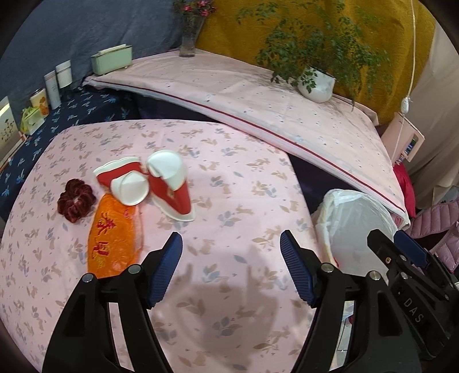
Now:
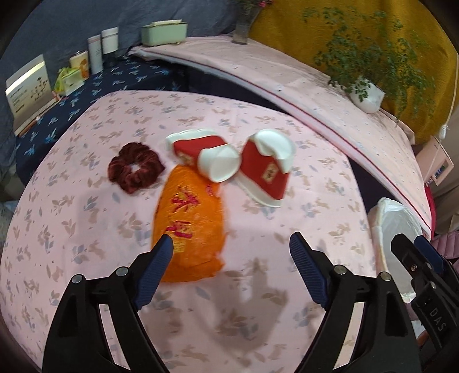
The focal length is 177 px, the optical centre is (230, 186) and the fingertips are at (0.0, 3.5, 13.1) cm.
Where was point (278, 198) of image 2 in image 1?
[184, 213]
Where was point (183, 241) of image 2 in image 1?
[104, 258]
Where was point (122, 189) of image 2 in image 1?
[68, 220]
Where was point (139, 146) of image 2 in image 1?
[76, 182]
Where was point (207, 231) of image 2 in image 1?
[119, 248]
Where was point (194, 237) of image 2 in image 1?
[110, 254]
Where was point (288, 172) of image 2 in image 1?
[181, 188]
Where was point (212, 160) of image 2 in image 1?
[119, 187]
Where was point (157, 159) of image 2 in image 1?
[90, 191]
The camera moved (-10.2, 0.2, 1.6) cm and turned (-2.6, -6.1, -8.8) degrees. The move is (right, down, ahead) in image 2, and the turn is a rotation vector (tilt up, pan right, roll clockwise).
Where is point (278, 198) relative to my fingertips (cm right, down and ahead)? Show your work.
In image 1: (184, 213)
Lens distortion: small
Corrected for the turn = (184, 213) rotated by (2.6, 6.1, 8.8) degrees = (201, 199)
Disparity in x = 201 - 278 = -77 px
Pixels from centre = 201 - 230 = -29 px
Depth = (focal length * move right - pixels from centre * move ahead) / disparity = (177 * (-10.2) - (-29) * 1.6) / (-77) = (-1805.4 - (-46.4)) / (-77) = -1759 / (-77) = 22.8 cm
Right of the camera ~ 6.4 cm
Down from the camera ~ 1.7 cm
Offset = (right, down, depth) - fingertips = (6.4, 1.7, 22.8) - (0.0, 3.5, 13.1) = (6.4, -1.8, 9.7) cm
Is that point where the fingertips would close? no
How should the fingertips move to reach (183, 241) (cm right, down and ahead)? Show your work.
In image 1: (104, 258)
Lens distortion: too large to triangulate
Estimated depth ~ 16.7 cm
Right of the camera ~ -4.6 cm
Down from the camera ~ 5.5 cm
Offset = (right, down, depth) - fingertips = (-4.6, 5.5, 16.7) - (0.0, 3.5, 13.1) = (-4.6, 2.0, 3.6) cm
Is that point where the fingertips would close? no
